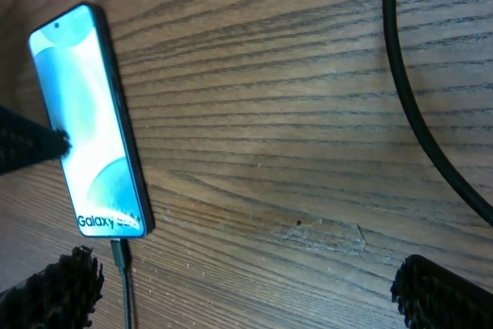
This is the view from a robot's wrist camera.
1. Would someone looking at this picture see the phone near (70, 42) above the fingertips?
yes
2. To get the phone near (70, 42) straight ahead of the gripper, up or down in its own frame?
up
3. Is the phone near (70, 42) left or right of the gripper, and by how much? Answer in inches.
4.9 left
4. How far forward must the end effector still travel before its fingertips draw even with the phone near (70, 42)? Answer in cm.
14.3
